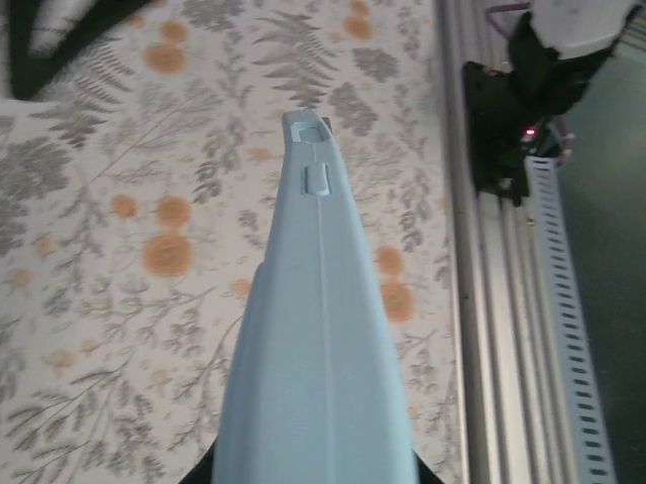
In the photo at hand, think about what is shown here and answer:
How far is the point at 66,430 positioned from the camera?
0.28 meters

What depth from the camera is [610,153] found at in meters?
0.61

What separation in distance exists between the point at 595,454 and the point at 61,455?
437 millimetres

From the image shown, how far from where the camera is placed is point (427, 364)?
389 millimetres

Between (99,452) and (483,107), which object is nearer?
(99,452)

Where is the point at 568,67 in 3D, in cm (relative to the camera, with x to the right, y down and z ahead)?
(22.3, -15.9, 40.5)

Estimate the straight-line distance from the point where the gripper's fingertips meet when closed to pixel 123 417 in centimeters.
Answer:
25.4

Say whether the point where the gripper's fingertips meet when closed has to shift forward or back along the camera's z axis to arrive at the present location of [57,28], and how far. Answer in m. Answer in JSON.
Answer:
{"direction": "forward", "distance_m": 0.045}

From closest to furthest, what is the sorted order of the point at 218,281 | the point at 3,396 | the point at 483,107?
the point at 3,396 → the point at 218,281 → the point at 483,107

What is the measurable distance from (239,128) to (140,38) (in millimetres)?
140

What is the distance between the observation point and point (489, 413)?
0.39 meters

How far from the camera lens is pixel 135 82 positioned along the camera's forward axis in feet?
1.34

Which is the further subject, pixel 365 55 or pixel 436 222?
pixel 365 55

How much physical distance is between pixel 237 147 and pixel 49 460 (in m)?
0.29

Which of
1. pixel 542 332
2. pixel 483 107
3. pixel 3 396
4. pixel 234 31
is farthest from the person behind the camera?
pixel 483 107

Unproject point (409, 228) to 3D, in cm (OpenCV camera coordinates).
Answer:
(8.6, -1.4, 44.6)

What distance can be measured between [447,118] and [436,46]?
125mm

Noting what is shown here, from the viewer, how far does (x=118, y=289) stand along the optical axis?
0.33 m

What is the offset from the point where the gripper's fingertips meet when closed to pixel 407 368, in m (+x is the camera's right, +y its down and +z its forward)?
(0.075, 0.075, 0.286)

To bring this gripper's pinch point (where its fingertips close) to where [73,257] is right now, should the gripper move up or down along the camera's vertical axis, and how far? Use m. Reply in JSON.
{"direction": "up", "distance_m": 0.022}

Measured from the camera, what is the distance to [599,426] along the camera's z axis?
41.7 centimetres

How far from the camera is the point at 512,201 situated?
0.51 meters

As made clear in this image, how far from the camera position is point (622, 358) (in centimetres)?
46.2

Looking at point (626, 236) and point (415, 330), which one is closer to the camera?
point (415, 330)

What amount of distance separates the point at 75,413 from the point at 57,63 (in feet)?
0.77

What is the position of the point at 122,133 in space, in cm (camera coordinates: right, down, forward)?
(-18.0, -9.7, 38.1)

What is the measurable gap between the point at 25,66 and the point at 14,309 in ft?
0.72
